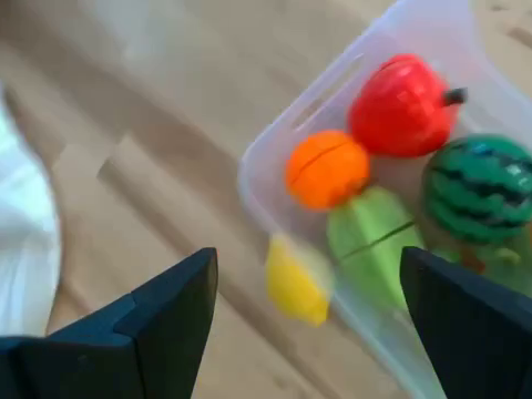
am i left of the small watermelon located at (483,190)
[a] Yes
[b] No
a
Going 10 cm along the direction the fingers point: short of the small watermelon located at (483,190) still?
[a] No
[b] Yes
a
